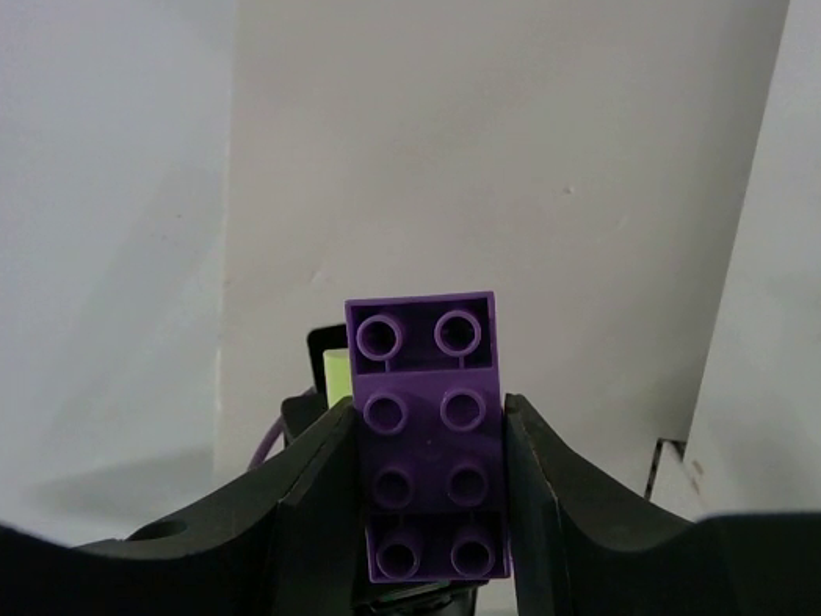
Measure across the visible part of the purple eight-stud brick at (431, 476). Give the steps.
True size ≈ 6.0 cm
Opposite edges: (418, 298), (440, 581)
Size in the image = √((440 − 418)² + (581 − 298)²) = 284 px
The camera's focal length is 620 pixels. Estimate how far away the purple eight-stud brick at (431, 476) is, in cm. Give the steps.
Depth = focal length × true size ÷ size in the image = 620 × 6.0 ÷ 284 = 13.1 cm
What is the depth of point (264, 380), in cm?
75.0
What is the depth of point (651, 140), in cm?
65.7
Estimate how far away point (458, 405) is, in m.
0.127
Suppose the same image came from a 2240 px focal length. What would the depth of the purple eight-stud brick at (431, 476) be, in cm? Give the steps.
Depth = focal length × true size ÷ size in the image = 2240 × 6.0 ÷ 284 = 47.3 cm
